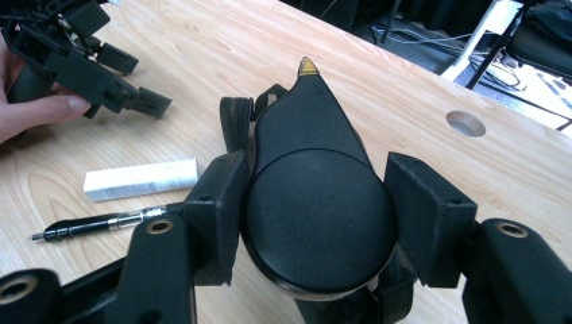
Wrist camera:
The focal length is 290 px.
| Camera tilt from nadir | 41° |
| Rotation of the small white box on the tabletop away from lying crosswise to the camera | 12° |
